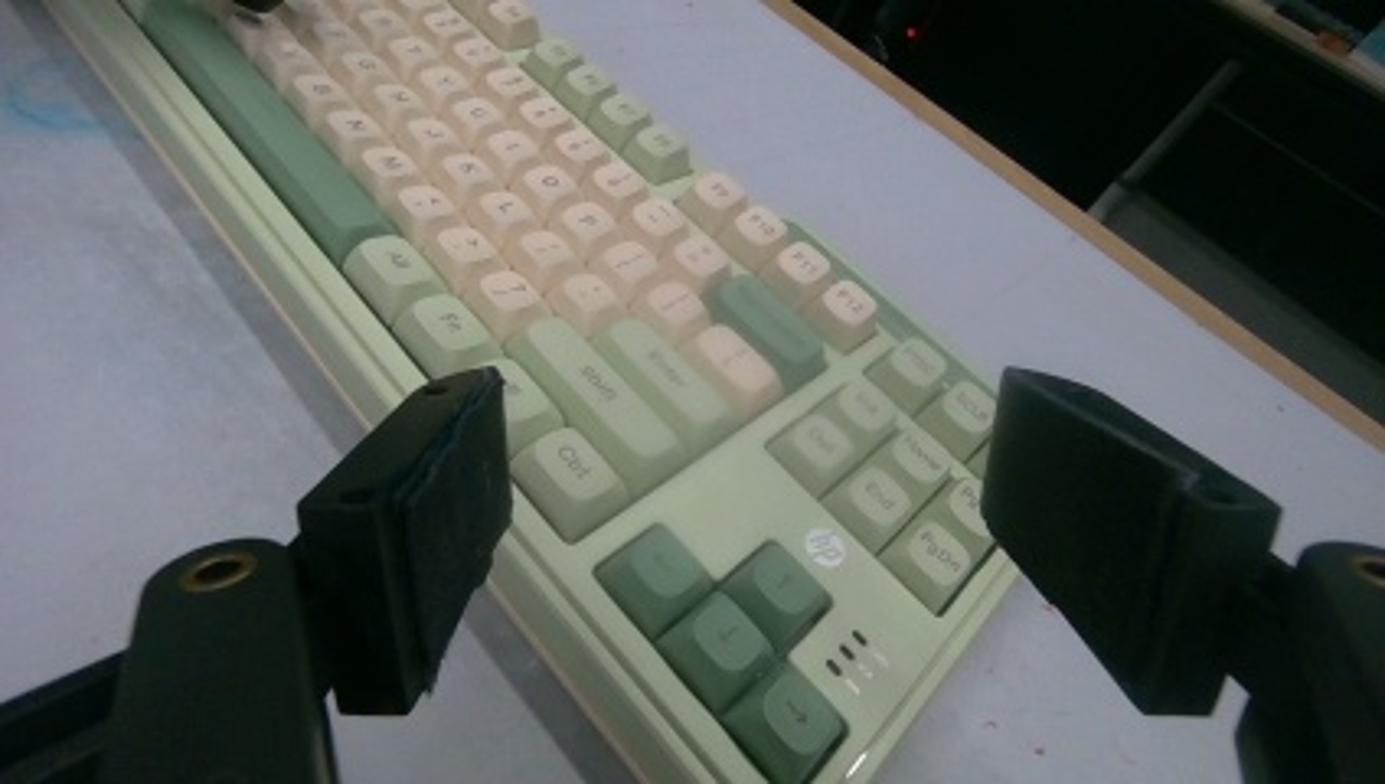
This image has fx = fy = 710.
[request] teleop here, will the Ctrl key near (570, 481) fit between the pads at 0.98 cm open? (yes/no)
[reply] no
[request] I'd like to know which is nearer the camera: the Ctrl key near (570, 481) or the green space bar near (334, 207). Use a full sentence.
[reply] Of the Ctrl key near (570, 481) and the green space bar near (334, 207), the one in front from the camera's view is the Ctrl key.
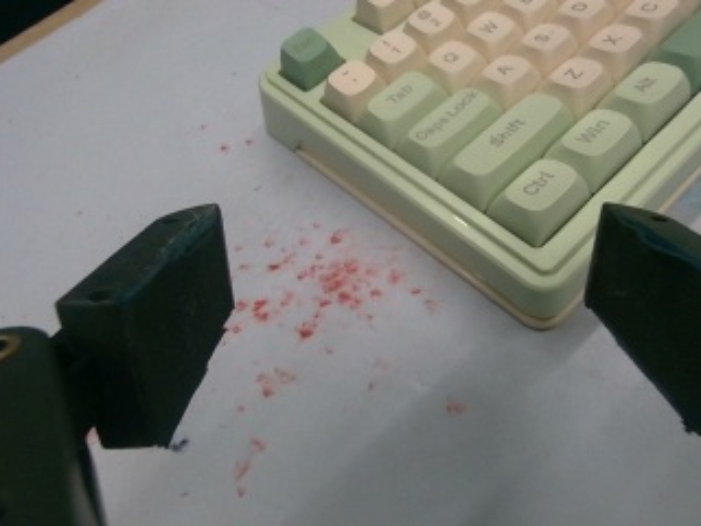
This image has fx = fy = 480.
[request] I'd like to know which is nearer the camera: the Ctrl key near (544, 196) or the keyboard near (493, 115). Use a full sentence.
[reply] Of the Ctrl key near (544, 196) and the keyboard near (493, 115), the one in front from the camera's view is the Ctrl key.
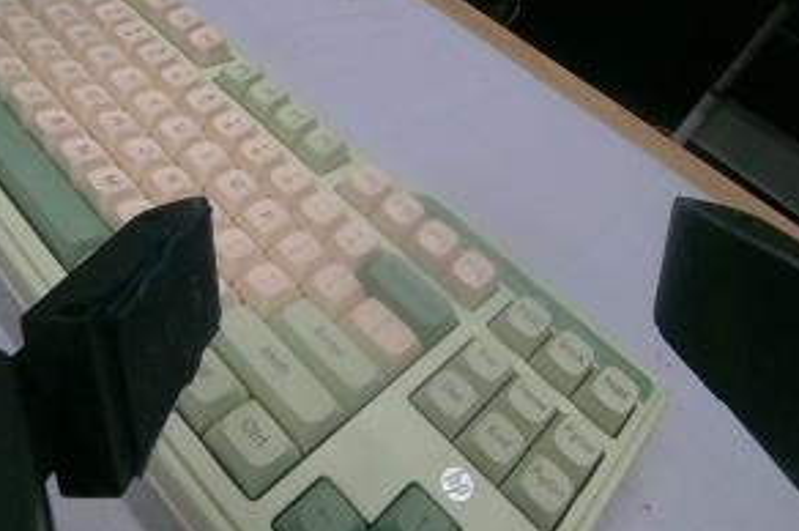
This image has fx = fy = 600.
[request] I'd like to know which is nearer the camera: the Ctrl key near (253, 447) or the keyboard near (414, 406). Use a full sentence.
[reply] Of the Ctrl key near (253, 447) and the keyboard near (414, 406), the one in front from the camera's view is the Ctrl key.
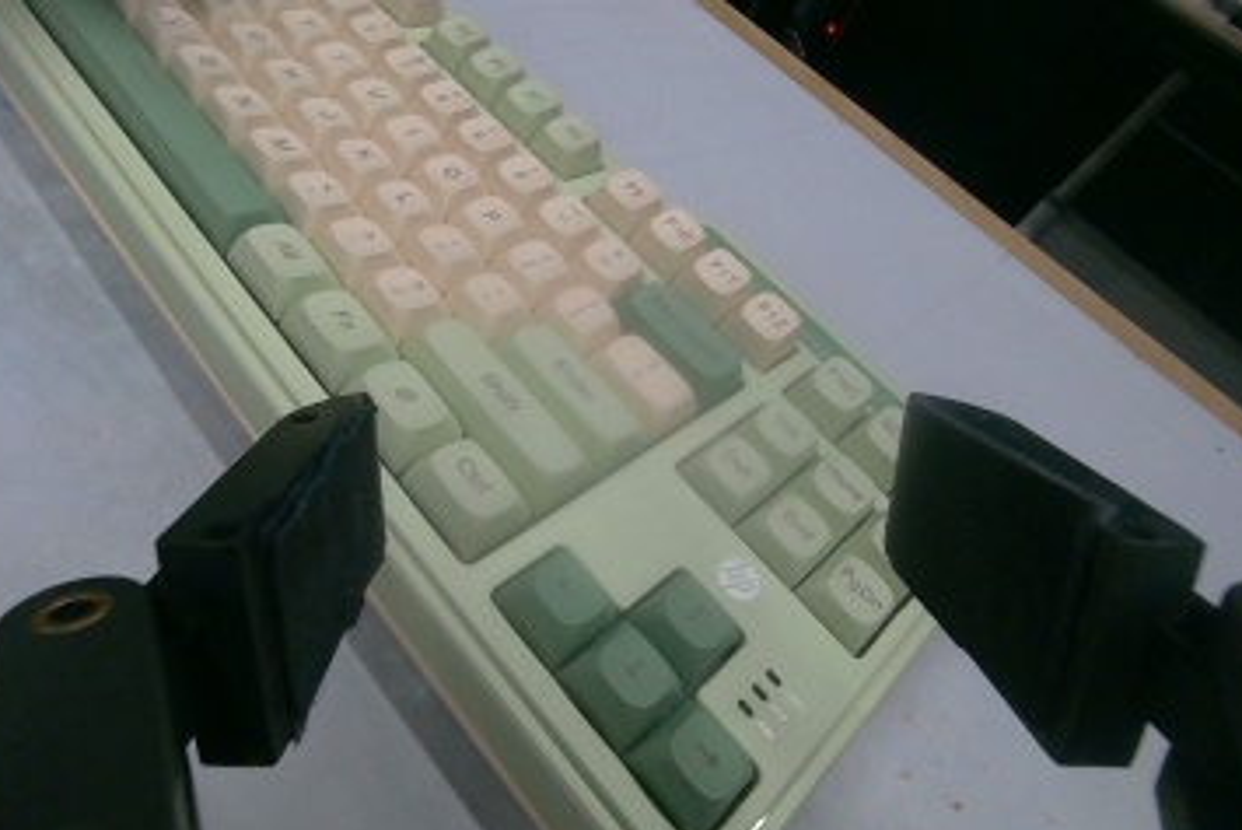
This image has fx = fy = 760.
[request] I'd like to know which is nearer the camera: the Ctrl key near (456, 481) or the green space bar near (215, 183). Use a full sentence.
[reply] Of the Ctrl key near (456, 481) and the green space bar near (215, 183), the one in front from the camera's view is the Ctrl key.
